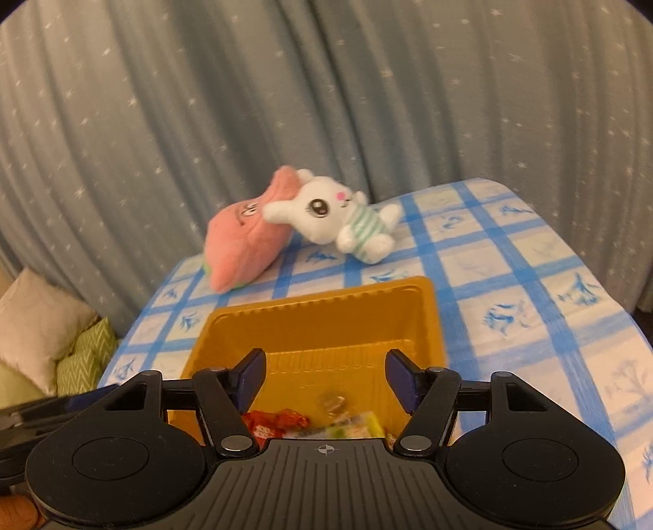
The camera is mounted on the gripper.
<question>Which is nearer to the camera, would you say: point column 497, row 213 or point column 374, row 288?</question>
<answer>point column 374, row 288</answer>
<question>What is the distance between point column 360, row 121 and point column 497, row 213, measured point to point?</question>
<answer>about 330 mm</answer>
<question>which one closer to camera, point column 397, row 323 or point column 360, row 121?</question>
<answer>point column 397, row 323</answer>
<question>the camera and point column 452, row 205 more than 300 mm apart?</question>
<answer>yes</answer>
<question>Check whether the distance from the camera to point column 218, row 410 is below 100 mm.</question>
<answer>yes</answer>
